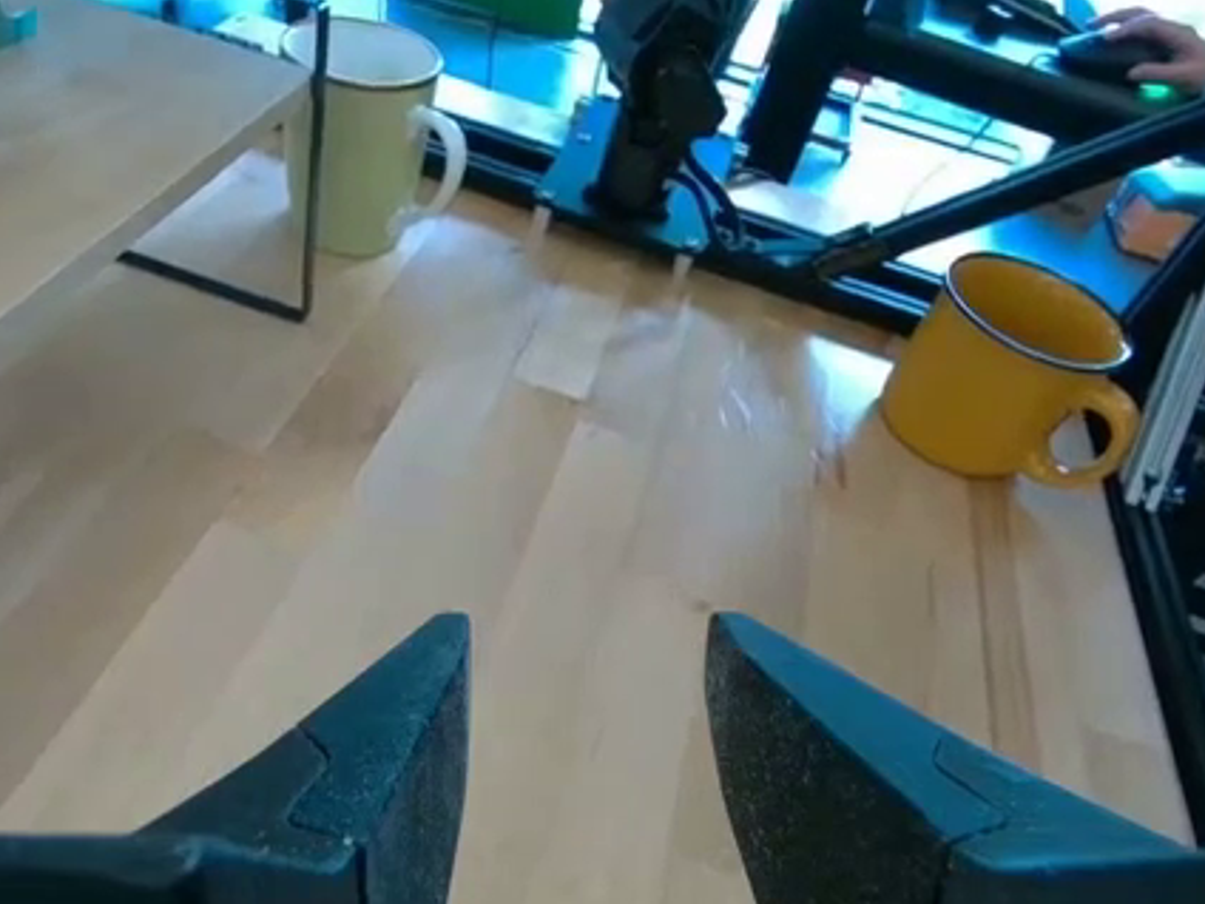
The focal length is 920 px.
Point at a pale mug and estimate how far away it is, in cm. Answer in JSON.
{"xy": [387, 117], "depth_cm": 53.1}
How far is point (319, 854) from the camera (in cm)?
5.5
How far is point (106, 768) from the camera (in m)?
0.35
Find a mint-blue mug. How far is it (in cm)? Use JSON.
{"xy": [15, 27], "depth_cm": 41.0}
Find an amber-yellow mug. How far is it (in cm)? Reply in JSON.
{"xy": [981, 373], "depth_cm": 52.6}
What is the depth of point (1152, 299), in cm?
60.3
